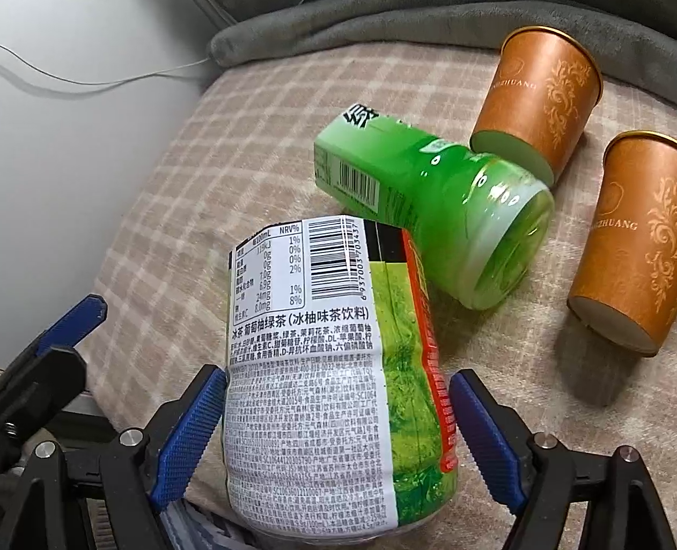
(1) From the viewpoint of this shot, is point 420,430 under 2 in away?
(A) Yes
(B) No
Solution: (B)
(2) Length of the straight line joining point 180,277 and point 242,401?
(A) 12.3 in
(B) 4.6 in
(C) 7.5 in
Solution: (C)
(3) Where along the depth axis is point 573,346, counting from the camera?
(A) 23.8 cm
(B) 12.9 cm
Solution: (B)
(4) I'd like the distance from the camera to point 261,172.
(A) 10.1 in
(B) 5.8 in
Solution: (A)
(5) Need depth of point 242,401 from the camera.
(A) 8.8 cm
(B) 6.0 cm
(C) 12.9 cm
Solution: (A)
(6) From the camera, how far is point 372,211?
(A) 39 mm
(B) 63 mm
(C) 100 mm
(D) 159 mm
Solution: (D)
